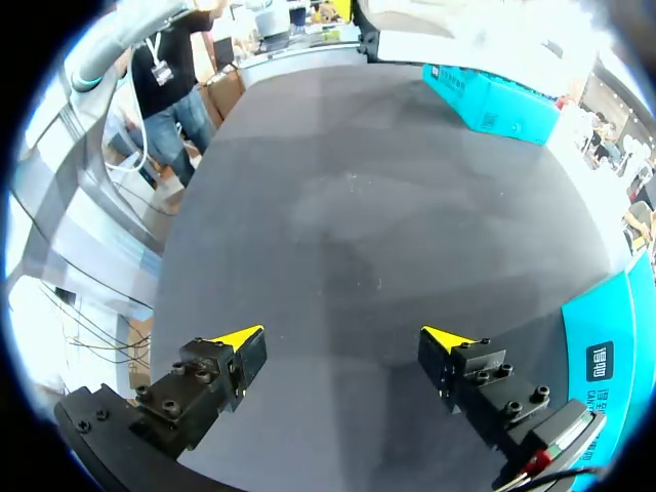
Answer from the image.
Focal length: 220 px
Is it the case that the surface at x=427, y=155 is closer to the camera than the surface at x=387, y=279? No.
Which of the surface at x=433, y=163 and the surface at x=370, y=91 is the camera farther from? The surface at x=370, y=91.
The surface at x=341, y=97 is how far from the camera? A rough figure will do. Approx. 0.47 meters.
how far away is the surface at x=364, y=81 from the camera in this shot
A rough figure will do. Approx. 0.52 meters.
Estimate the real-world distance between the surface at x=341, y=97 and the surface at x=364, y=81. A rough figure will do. Approx. 0.16 meters.
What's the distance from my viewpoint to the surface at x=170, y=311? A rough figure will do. Approx. 0.24 meters.
